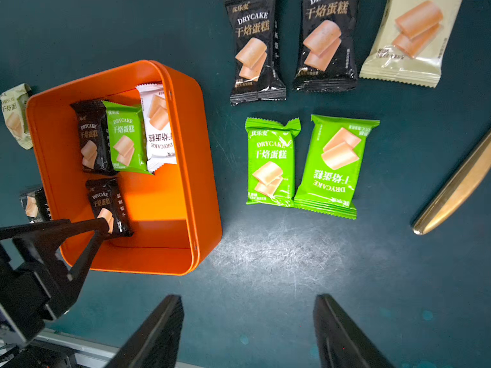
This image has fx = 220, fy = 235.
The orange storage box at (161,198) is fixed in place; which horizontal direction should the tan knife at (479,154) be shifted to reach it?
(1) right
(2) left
2
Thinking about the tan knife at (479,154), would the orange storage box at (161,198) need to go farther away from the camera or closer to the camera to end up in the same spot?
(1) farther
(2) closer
2
